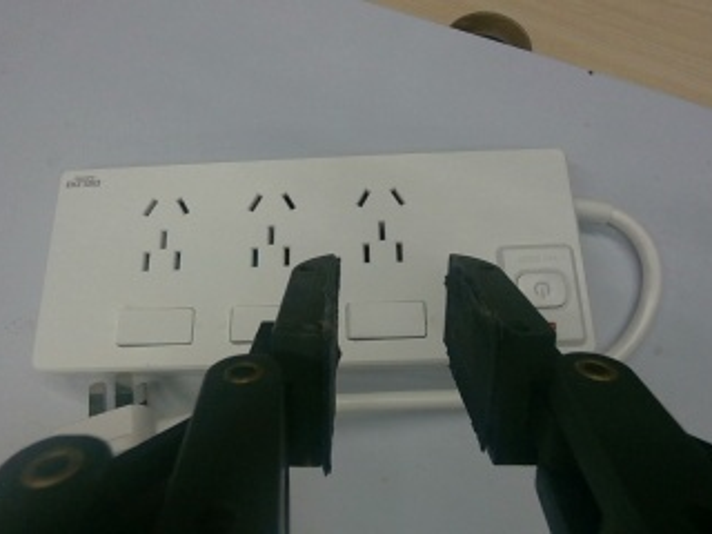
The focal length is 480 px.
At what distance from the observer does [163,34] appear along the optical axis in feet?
0.83

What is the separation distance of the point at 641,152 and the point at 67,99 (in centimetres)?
28.2

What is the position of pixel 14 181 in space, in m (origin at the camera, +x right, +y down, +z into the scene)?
(-0.167, -0.042, 0.232)

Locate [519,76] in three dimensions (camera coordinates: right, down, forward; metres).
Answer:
(0.079, -0.093, 0.235)

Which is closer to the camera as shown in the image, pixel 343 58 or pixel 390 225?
pixel 390 225

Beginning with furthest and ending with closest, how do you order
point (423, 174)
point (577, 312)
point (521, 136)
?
1. point (521, 136)
2. point (423, 174)
3. point (577, 312)

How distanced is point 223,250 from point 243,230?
0.01 meters

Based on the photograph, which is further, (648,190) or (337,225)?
(648,190)

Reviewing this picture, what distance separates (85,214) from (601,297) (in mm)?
217

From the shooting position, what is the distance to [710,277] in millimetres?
203

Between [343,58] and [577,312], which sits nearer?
[577,312]

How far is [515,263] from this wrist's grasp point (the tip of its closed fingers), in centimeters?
8.7

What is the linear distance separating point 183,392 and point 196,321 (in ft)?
0.11

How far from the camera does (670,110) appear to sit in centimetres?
22.5

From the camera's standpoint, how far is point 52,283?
0.19 m

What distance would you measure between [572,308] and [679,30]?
19.4 centimetres

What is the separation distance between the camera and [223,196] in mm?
197

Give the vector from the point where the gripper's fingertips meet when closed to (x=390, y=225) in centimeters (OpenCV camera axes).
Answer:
(0.6, -2.5, 7.7)

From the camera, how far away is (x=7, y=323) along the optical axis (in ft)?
0.69

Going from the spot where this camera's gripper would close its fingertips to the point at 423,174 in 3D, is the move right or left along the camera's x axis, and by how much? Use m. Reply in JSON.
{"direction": "right", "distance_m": 0.020}

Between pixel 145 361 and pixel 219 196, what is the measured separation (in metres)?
0.07

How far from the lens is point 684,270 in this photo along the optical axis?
204 mm

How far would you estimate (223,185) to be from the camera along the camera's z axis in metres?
0.20

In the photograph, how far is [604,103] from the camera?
0.749 feet

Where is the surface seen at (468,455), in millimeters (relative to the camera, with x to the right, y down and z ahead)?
(44, 73, 188)

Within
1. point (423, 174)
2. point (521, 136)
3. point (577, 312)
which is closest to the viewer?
point (577, 312)

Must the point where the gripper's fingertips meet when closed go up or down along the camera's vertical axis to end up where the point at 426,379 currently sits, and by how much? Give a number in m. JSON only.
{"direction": "down", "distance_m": 0.035}
